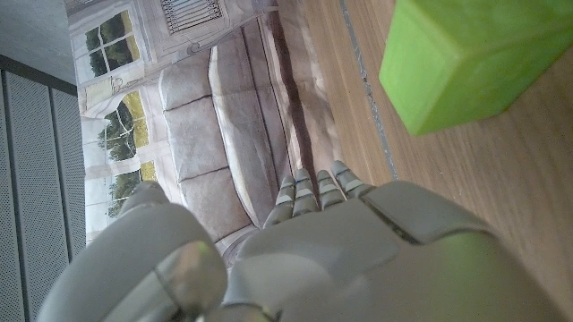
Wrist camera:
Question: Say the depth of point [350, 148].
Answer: 470 mm

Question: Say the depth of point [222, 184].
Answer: 540 mm

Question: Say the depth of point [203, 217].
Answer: 537 mm

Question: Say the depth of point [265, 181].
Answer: 557 mm

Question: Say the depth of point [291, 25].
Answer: 594 mm

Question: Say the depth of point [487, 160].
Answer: 140 mm

